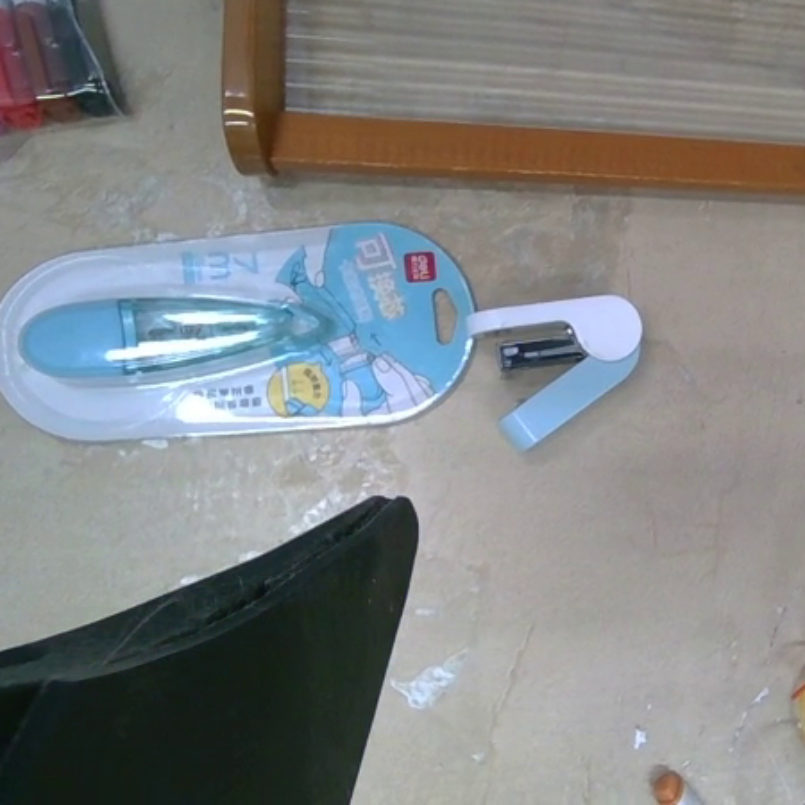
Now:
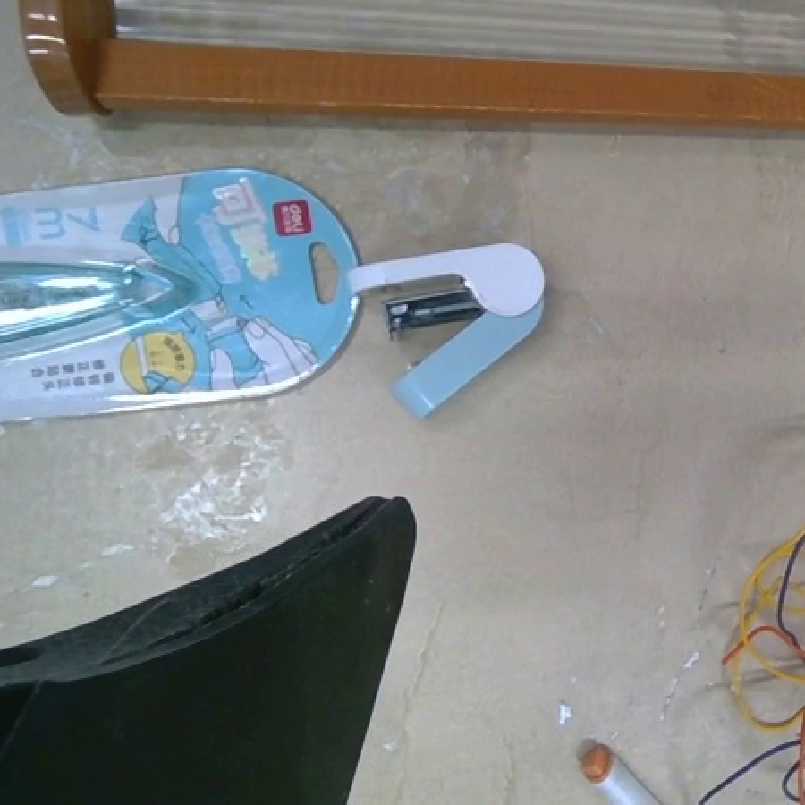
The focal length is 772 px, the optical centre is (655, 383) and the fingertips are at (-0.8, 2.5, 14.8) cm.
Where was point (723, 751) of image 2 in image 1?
[789, 786]
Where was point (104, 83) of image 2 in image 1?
[277, 148]
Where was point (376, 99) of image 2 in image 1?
[501, 165]
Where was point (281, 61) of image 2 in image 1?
[423, 132]
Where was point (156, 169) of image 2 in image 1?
[308, 221]
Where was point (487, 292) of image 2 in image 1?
[590, 338]
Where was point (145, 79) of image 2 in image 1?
[311, 146]
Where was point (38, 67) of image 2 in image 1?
[231, 135]
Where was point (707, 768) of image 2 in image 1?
[773, 802]
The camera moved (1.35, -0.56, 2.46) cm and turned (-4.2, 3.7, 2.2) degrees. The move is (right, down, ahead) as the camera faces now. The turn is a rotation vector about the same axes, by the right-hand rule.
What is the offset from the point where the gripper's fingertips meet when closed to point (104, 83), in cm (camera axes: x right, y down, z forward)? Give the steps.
Match in image 1: (277, 148)
Lens distortion: small
With the camera's turn undone = (277, 148) rotated by (4.2, -3.7, -2.2) degrees = (192, 92)
Parallax in x = 192 - 104 = 88 px
Pixels from centre = 192 - 655 = -463 px
Depth = (focal length * move right - pixels from centre * move ahead) / parallax = (772 * 1.35 - (-463) * 2.46) / 88 = (1042.2 - (-1138.98)) / 88 = 2181.18 / 88 = 24.8 cm
Right of the camera ≈ -18.0 cm
Down from the camera ≈ -9.8 cm
From the fingertips = (right, down, depth) - fingertips = (-18.0, -9.8, 24.8) - (-0.8, 2.5, 14.8) = (-17.2, -12.3, 10.0) cm
Would closing now pinch that exact spot? no
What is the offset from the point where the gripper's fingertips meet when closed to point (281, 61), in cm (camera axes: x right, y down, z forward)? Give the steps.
Match in image 1: (423, 132)
Lens distortion: small
With the camera's turn undone = (423, 132) rotated by (4.2, -3.7, -2.2) degrees = (349, 72)
Parallax in x = 349 - 281 = 68 px
Pixels from centre = 349 - 655 = -306 px
Depth = (focal length * move right - pixels from centre * move ahead) / parallax = (772 * 1.35 - (-306) * 2.46) / 68 = (1042.2 - (-752.76)) / 68 = 1794.96 / 68 = 26.4 cm
Right of the camera ≈ -12.9 cm
Down from the camera ≈ -11.1 cm
From the fingertips = (right, down, depth) - fingertips = (-12.9, -11.1, 26.4) - (-0.8, 2.5, 14.8) = (-12.1, -13.6, 11.6) cm
Would closing now pinch that exact spot? no
